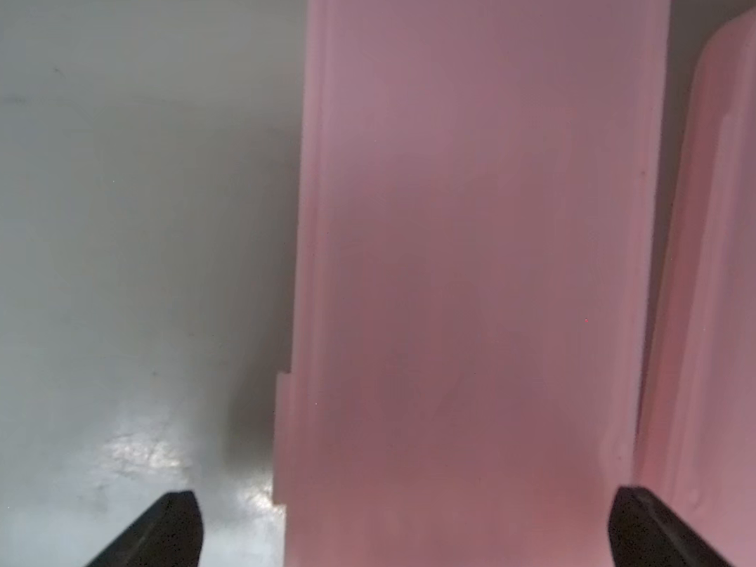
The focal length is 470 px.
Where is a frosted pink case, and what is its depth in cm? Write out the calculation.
Location: (484, 75)
Opposite edges: (298, 263), (646, 289)
Size in the image = √((646 - 298)² + (289 - 263)²) = 349 px
Real size ≈ 7.6 cm
Depth = focal length × real size / size in the image = 470 × 7.6 / 349 = 10.2 cm
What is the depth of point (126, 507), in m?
0.11
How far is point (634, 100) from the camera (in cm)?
10.3
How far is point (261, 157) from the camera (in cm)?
10.4
